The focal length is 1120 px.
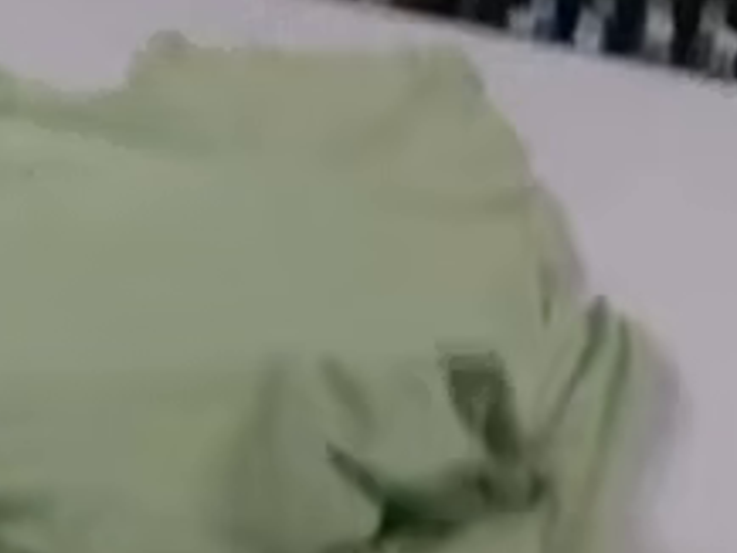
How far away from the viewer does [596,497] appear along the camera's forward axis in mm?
322

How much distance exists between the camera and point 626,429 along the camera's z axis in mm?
356

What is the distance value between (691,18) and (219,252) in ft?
3.785

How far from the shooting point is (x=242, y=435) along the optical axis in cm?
32.8

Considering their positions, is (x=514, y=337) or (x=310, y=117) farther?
(x=310, y=117)

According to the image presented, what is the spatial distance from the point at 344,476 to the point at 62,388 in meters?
0.105

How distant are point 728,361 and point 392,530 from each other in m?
0.175

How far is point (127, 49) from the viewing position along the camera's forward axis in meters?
0.582

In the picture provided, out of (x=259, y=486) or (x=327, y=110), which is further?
(x=327, y=110)

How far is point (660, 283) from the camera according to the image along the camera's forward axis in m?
0.449

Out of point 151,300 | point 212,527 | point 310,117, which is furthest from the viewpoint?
point 310,117

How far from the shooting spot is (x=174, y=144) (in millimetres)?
488

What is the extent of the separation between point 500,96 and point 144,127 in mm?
184

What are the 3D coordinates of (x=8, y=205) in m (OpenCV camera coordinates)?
(-0.134, -0.025, 0.439)

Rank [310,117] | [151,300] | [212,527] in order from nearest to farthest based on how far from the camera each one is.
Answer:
[212,527]
[151,300]
[310,117]

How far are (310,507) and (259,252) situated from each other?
151mm

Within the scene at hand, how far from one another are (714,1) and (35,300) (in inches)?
49.52

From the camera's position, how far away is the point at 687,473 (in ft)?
1.159

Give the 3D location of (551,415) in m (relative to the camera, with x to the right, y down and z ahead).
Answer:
(0.057, 0.044, 0.344)

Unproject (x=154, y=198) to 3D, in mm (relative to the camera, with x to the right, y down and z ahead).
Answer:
(-82, -29, 450)

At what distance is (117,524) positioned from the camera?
0.966ft

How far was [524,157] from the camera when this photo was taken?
51.5cm
